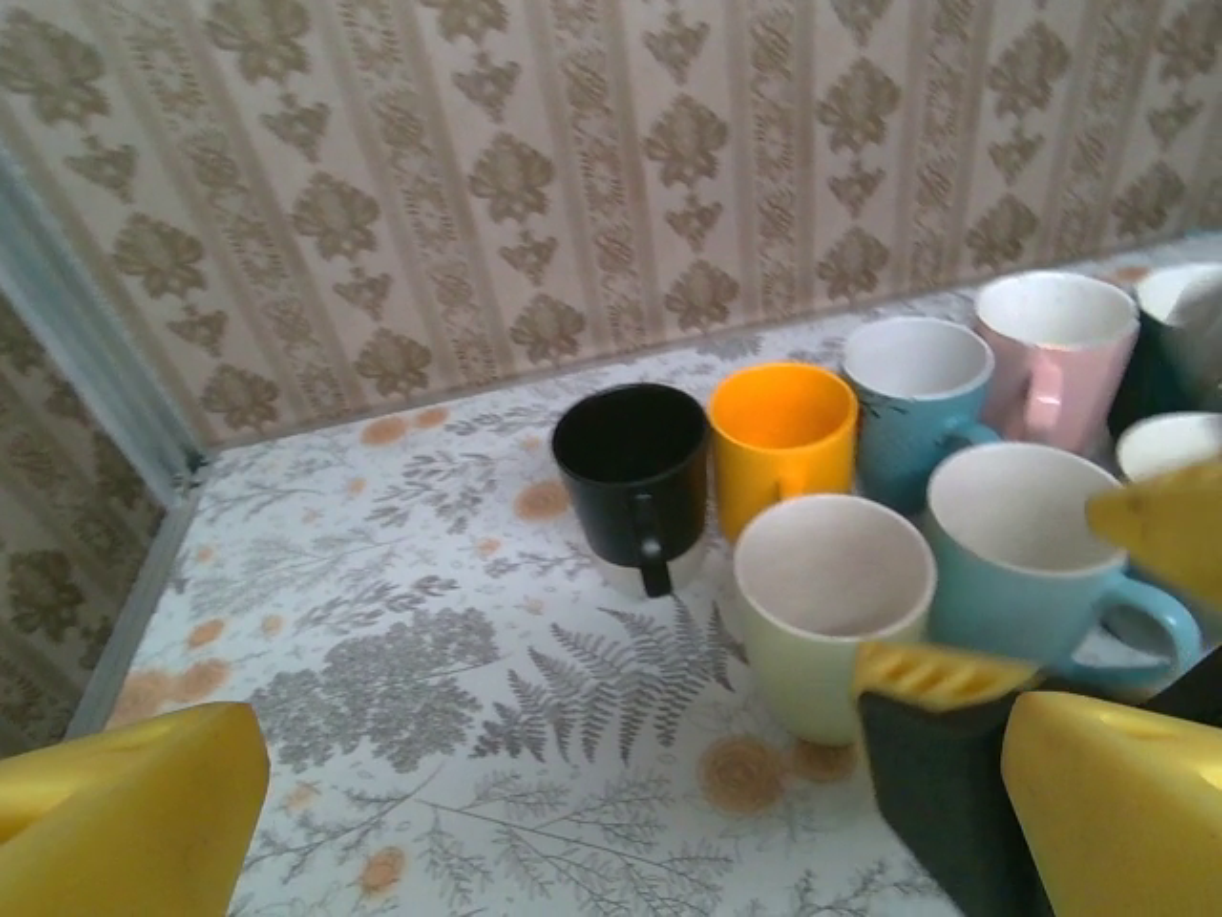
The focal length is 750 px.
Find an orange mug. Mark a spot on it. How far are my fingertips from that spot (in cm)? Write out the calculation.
Where the fingertips would meet: pixel (631, 732), depth ≈ 9.4 cm
Orange mug: pixel (783, 419), depth ≈ 44.6 cm
Forward = object depth - fingertip depth = 44.6 - 9.4 = 35.2 cm
Right of the fingertips ≈ 9.8 cm
Down from the fingertips ≈ -5.9 cm
Straight-line distance = √(forward² + right² + down²) = √(35.2² + 9.8² + (-5.9)²) = 37.0 cm
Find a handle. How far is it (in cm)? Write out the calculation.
Position in the image: (655, 574)
Edges: (637, 493), (659, 596)
Span in pixels = √((659 - 637)² + (596 - 493)²) = 105 px
Physical span ≈ 5.3 cm
Distance = focal length × physical span / span in pixels = 750 × 5.3 / 105 = 37.9 cm
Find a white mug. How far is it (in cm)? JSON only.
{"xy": [833, 572], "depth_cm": 36.4}
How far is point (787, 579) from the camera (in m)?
0.366
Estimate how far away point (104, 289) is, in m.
0.585
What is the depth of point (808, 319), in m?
0.671
